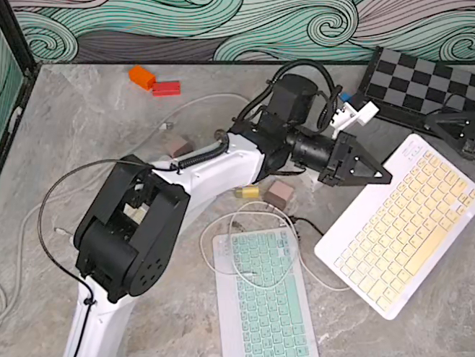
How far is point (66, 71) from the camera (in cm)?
123.3
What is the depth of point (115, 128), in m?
1.122
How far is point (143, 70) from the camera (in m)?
1.235
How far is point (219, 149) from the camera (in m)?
0.658
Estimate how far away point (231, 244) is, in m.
0.944
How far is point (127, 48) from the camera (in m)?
1.240
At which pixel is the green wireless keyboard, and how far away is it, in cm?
(268, 329), 85.0 cm
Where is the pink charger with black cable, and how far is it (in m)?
(279, 194), 0.993 m
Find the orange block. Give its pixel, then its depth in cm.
(138, 74), 121.0 cm
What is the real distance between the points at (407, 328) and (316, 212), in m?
0.248
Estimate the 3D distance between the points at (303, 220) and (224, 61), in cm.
47.0
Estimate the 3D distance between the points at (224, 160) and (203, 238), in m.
0.341
